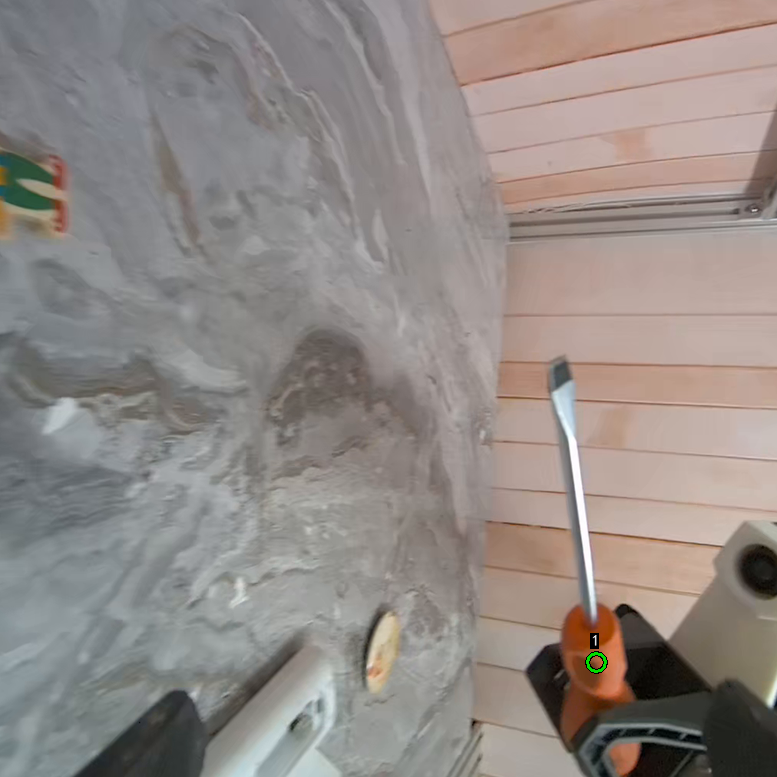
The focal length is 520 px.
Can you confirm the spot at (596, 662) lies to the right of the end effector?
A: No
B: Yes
B
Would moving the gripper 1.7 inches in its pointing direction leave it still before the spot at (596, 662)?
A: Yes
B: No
A
